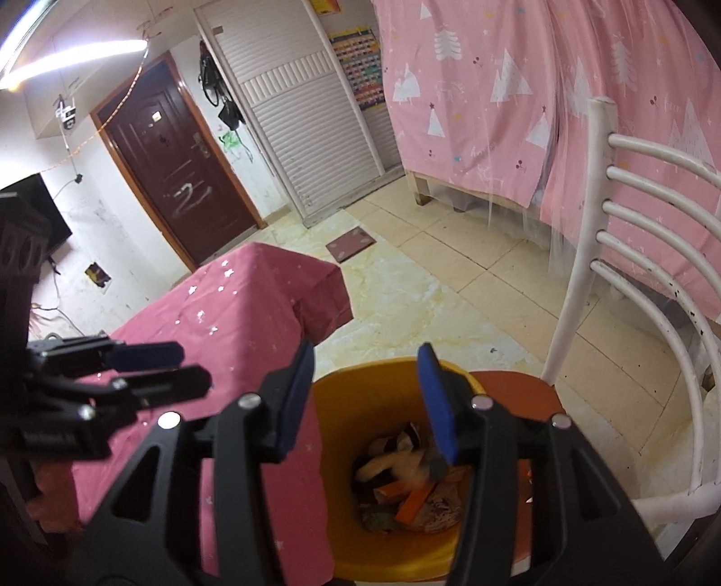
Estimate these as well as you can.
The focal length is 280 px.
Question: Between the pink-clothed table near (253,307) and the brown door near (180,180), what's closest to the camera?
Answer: The pink-clothed table.

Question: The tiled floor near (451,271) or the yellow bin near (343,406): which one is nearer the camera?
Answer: The yellow bin.

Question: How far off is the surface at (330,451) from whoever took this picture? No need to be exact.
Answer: Around 325 millimetres.

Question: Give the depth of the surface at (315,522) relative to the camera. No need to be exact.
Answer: Around 154 millimetres.

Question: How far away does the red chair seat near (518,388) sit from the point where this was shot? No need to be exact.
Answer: Around 388 millimetres.

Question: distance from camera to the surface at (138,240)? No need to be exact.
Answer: Around 1913 millimetres.

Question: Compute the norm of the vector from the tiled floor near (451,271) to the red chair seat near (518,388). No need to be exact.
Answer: Around 896 millimetres.

